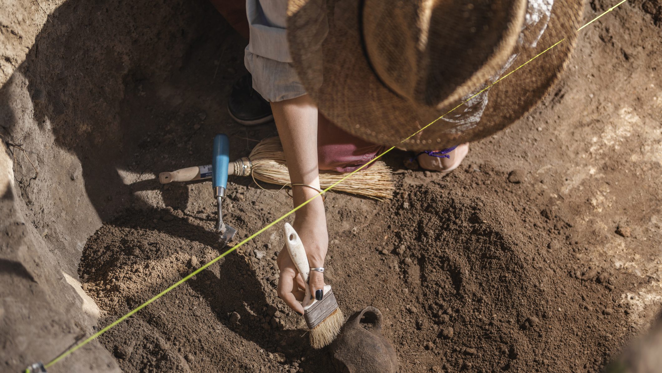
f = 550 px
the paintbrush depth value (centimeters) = 80.7
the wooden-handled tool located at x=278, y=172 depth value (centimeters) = 101.8
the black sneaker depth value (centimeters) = 109.2
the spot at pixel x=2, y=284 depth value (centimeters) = 65.1
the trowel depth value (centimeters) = 94.7
